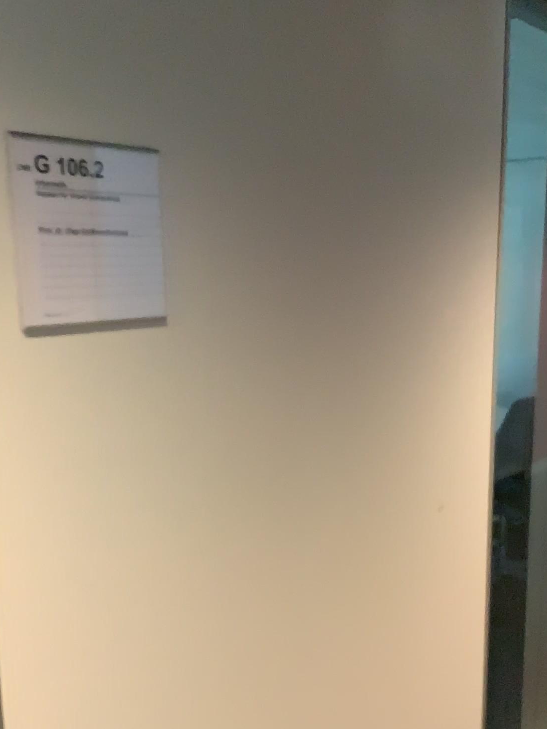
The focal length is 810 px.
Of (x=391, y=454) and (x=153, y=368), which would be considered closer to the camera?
(x=153, y=368)

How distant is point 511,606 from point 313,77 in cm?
262

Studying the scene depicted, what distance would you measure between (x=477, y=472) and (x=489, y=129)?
74 centimetres

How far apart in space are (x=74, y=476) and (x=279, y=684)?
0.58 metres

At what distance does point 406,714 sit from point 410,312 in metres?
0.83

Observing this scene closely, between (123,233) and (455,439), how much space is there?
97 centimetres

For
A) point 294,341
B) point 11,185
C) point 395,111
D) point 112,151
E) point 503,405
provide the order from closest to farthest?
point 11,185 → point 112,151 → point 294,341 → point 395,111 → point 503,405

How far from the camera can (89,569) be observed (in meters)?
1.00

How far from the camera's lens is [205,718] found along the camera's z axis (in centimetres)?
118

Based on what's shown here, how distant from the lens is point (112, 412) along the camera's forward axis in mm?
1016

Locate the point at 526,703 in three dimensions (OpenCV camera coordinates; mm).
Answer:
(756, 1016, 2392)

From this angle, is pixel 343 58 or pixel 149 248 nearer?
pixel 149 248

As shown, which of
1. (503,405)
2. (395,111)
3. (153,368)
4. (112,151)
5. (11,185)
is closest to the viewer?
(11,185)

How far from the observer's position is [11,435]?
35.6 inches

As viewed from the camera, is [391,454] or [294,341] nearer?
[294,341]

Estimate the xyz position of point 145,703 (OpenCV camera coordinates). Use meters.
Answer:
(-0.18, 0.47, 1.09)

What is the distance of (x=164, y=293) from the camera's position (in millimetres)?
1063

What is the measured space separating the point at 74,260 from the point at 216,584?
20.9 inches

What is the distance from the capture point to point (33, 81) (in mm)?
898

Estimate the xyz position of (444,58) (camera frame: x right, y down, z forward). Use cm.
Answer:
(32, -58, 156)

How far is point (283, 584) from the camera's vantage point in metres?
1.30

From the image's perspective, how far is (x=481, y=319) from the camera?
5.82ft

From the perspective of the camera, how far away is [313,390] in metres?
1.33
